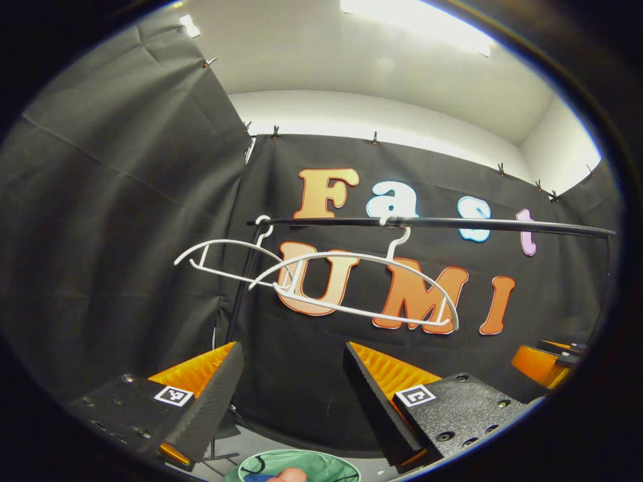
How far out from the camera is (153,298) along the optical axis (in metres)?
0.52

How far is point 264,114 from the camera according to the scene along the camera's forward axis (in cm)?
162.4

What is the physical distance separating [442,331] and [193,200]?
111.9cm

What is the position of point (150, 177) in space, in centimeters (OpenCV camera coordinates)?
(-51.6, -22.9, 47.3)

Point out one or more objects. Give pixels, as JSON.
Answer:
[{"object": "black rail", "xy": [471, 224]}]

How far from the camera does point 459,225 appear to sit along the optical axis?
278 millimetres

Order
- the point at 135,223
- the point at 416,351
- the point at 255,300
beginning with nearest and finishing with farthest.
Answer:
the point at 135,223 → the point at 416,351 → the point at 255,300

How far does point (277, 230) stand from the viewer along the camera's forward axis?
0.89m

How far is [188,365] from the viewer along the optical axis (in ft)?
0.30

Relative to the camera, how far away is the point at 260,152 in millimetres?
1029

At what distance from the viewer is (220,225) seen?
0.88 meters

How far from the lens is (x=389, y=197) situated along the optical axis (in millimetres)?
851

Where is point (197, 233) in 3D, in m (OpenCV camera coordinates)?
(-0.486, -0.036, 0.745)

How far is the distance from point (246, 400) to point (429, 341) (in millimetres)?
888

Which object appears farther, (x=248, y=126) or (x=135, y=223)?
(x=248, y=126)

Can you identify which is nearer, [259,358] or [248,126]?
[259,358]

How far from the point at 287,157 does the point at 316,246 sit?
53.9cm

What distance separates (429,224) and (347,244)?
1.747ft
